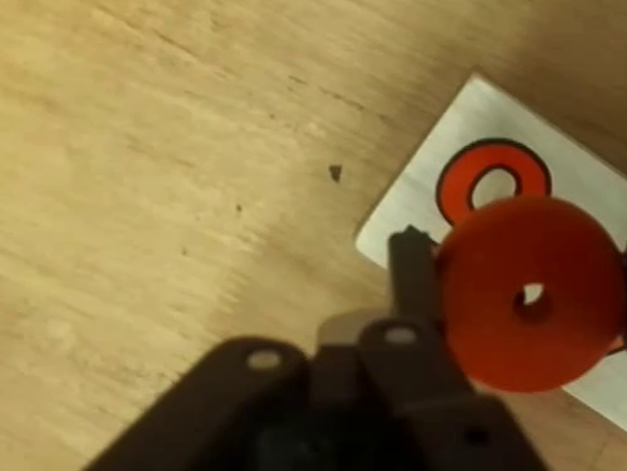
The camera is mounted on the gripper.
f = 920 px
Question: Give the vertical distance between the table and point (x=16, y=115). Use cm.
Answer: 0.0

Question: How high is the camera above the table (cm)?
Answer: 22.9

